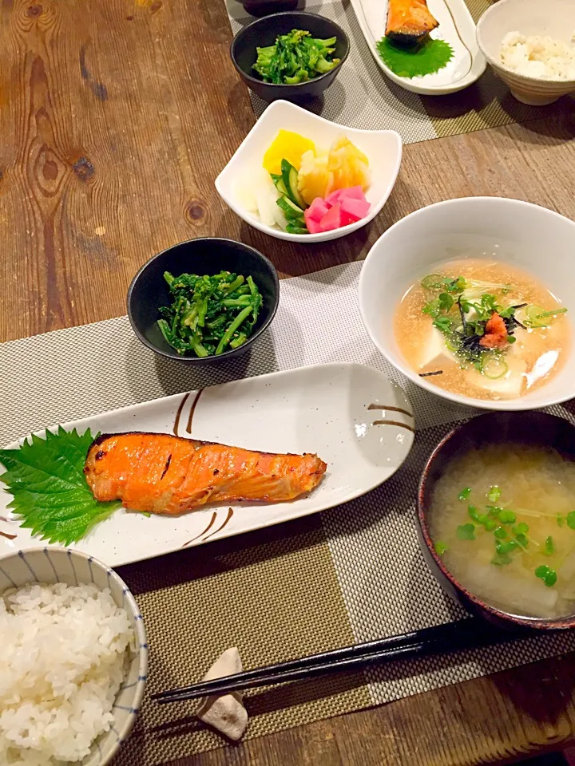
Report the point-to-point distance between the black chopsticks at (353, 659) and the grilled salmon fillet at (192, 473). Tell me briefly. About 0.139m.
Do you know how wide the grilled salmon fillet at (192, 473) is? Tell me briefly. Just about 0.041m.
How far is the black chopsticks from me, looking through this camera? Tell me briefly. The depth is 0.439m.
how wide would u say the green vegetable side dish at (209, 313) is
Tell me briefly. Probably around 0.068m.
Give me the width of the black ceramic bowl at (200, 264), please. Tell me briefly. About 0.099m across.
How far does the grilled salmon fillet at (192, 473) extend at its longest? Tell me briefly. It comes to about 0.139m.
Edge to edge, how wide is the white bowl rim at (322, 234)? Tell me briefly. That'd be about 0.123m.
